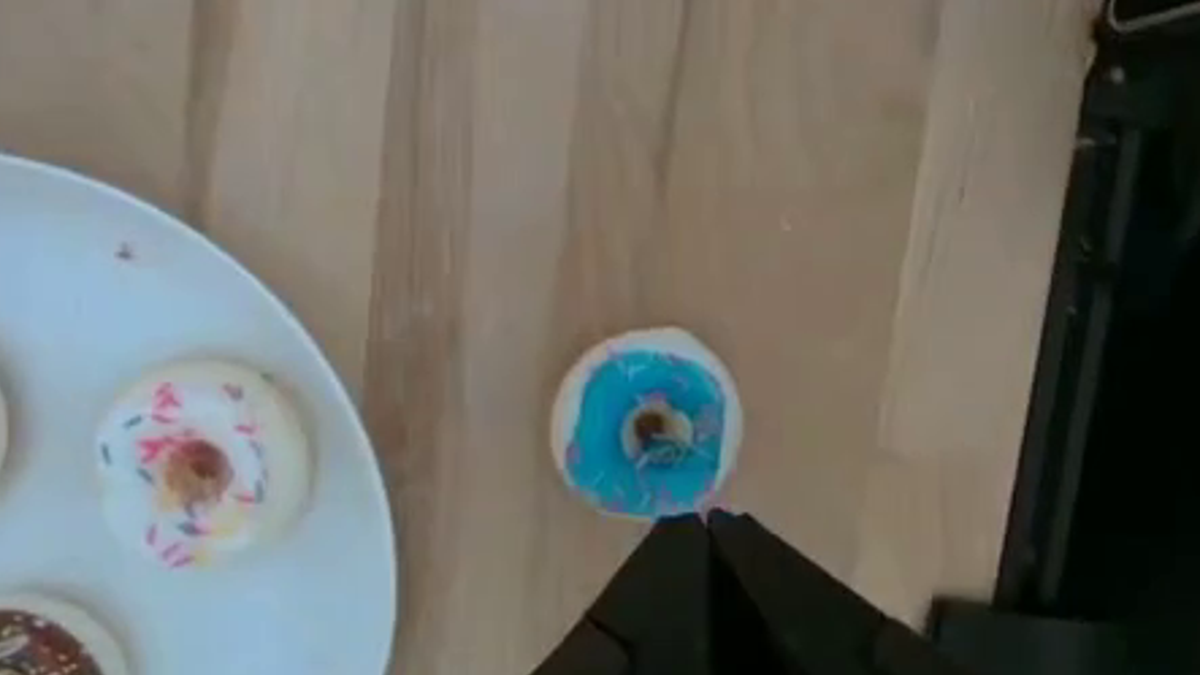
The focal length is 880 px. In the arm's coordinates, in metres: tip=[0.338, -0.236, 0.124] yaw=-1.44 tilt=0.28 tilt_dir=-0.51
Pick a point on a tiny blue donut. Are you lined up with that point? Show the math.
Tiny blue donut: pixel (654, 421)
Going straight down, the gripper lands at: (581, 404)
Error right in the image ≈ 0.019 m
Error up in the image ≈ -0.004 m
Image right, in the arm's axes = (cos(yaw), sin(yaw)) = (cos(-1.44), sin(-1.44)) = (0.130, -0.991)
Image up, in the arm's axes = (-sin(yaw), cos(yaw)) = (0.991, 0.130)
Move = error right × image right + error up × image up = 0.019 × (0.130, -0.991) + (-0.004) × (0.991, 0.130) = (-0.001, -0.019) m
New position = tip + move = (0.338, -0.236) + (-0.001, -0.019) = (0.337, -0.255) m
Length of the move = √((-0.001)² + (-0.019)²) = 0.019 m
Lined up (within 0.02 m)? 0.019 < 0.02, so yes
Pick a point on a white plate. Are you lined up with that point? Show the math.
White plate: pixel (14, 239)
Going straight down, the gripper lands at: (581, 404)
Error right in the image ≈ -0.131 m
Error up in the image ≈ 0.040 m
Image right, in the arm's axes = (cos(yaw), sin(yaw)) = (cos(-1.44), sin(-1.44)) = (0.130, -0.991)
Image up, in the arm's axes = (-sin(yaw), cos(yaw)) = (0.991, 0.130)
Move = error right × image right + error up × image up = -0.131 × (0.130, -0.991) + 0.040 × (0.991, 0.130) = (0.023, 0.135) m
New position = tip + move = (0.338, -0.236) + (0.023, 0.135) = (0.361, -0.101) m
Length of the move = √(0.023² + 0.135²) = 0.137 m
Lined up (within 0.02 m)? 0.137 ≥ 0.02, so no
